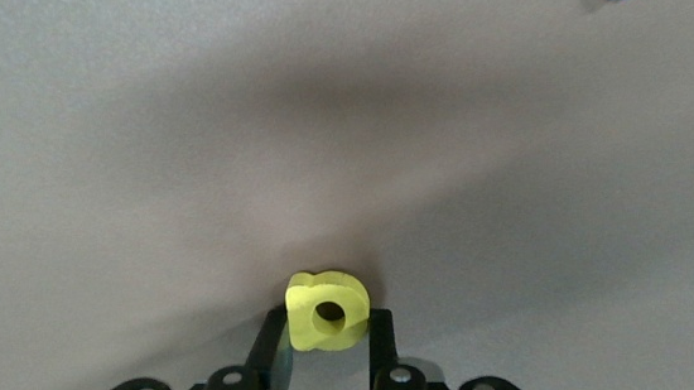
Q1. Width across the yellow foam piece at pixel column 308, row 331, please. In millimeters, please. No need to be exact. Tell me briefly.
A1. Just about 24 millimeters.

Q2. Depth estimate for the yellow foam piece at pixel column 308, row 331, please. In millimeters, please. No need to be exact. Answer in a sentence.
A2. It's 148 millimeters away.

